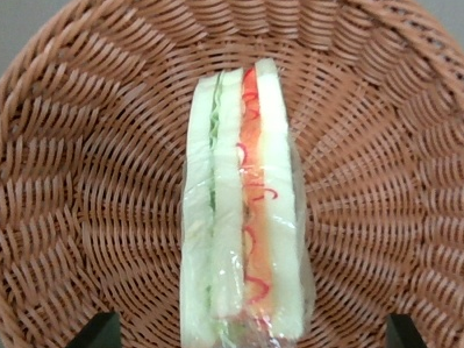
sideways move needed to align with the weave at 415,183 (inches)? right 3.6 in
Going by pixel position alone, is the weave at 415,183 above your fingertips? yes
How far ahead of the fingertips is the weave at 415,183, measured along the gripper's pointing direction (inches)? 5.0 in
